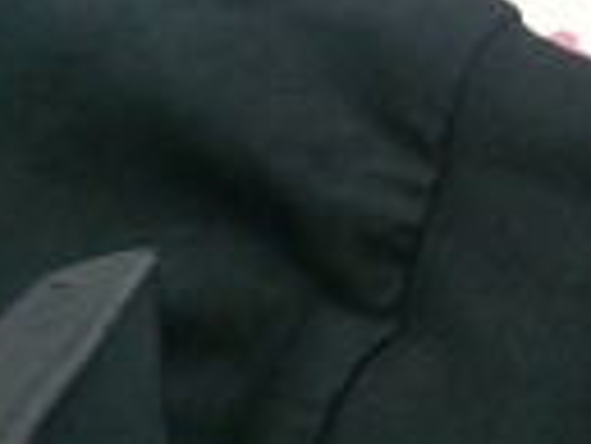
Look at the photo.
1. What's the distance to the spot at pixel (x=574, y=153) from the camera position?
4.7 inches
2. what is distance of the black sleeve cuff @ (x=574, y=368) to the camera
4.3 inches
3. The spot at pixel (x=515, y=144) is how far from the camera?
4.8 inches
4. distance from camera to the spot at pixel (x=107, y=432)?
3.2 inches
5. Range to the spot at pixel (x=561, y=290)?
4.5 inches
